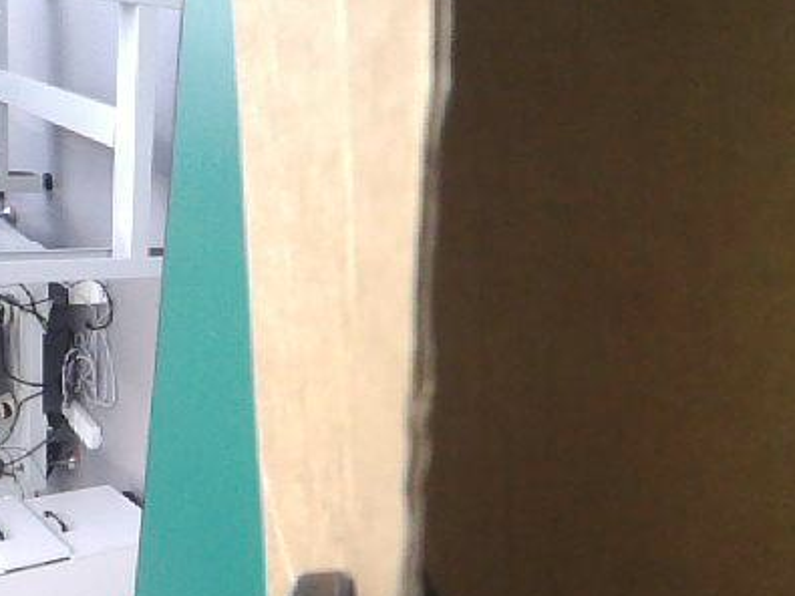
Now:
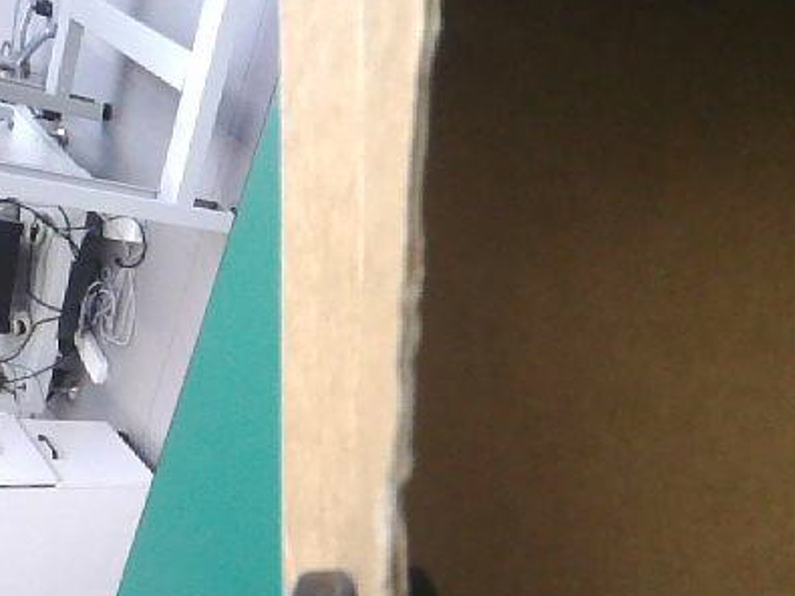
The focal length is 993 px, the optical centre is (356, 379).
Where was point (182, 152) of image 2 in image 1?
[127, 206]
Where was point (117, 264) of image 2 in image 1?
[88, 328]
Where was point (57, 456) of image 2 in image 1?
[66, 528]
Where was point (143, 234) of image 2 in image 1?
[107, 293]
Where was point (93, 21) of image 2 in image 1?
[15, 96]
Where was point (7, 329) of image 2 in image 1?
out of view
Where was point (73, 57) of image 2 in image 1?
[3, 135]
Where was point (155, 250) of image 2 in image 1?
[122, 307]
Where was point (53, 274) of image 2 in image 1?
[27, 351]
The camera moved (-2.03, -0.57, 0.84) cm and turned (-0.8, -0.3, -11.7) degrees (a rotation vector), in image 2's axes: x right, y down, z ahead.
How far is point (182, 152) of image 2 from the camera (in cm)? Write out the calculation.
Match in image 1: (127, 206)
Lens distortion: small
With the camera's turn undone = (127, 206) rotated by (0.8, 0.3, 11.7) degrees = (173, 150)
Disparity in x = 173 - 182 = -9 px, too small to triangulate
Depth by eye ~ 231.5 cm
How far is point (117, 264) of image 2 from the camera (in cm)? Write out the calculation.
Match in image 1: (88, 328)
Lens distortion: small
With the camera's turn undone = (88, 328) rotated by (0.8, 0.3, 11.7) degrees = (111, 261)
Disparity in x = 111 - 117 = -6 px, too small to triangulate
Depth by eye ~ 315.6 cm
